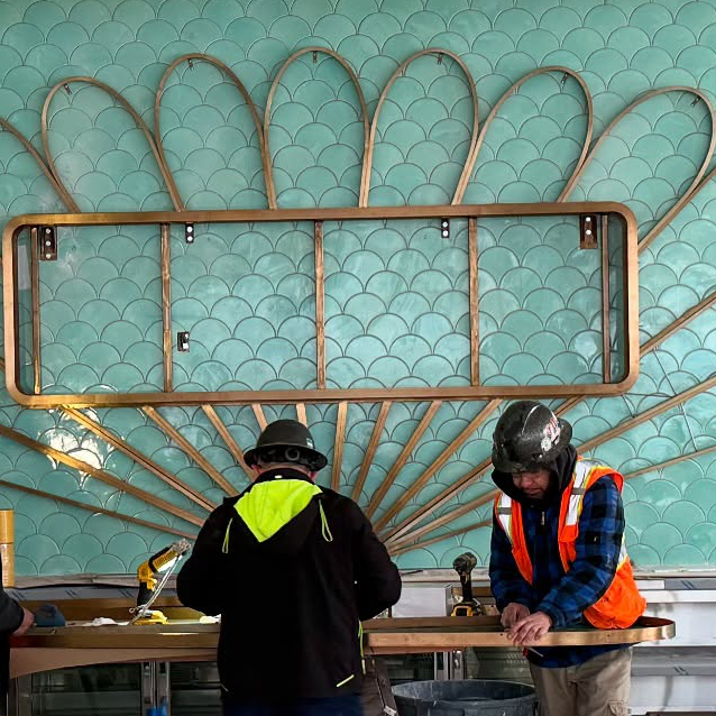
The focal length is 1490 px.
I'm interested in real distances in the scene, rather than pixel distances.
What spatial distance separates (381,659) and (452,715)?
272 mm

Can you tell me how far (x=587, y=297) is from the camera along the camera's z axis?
5910 mm

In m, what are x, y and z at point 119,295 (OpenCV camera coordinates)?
(-0.95, -0.25, 5.93)

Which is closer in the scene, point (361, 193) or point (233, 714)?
point (233, 714)

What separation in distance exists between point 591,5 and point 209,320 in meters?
1.97

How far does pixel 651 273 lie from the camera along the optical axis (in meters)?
5.93

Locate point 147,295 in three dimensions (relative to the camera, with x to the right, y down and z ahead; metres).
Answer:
(-0.84, -0.25, 5.93)

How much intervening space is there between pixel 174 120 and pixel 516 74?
137 cm

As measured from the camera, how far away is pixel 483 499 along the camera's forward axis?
589 centimetres

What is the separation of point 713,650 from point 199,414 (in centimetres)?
221

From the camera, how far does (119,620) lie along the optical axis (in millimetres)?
4840

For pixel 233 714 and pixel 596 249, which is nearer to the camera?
pixel 233 714

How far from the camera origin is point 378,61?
5.94 meters

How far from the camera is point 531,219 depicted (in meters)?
5.91

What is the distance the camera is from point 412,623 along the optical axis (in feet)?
14.7

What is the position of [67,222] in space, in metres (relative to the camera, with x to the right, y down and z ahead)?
(-1.13, -0.53, 5.79)

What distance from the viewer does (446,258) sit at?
593 cm

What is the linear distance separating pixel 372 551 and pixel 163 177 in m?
2.46

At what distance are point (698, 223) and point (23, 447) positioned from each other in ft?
9.28

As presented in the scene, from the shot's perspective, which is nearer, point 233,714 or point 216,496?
point 233,714

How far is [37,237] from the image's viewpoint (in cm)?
586
